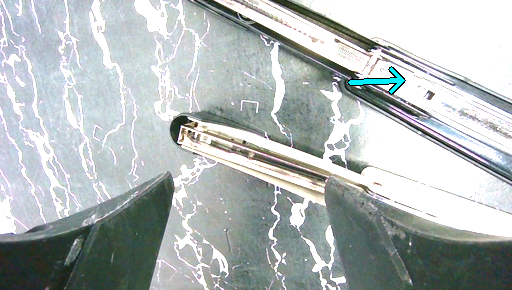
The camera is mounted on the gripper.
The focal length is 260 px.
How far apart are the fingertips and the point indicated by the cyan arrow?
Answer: 9.9 cm
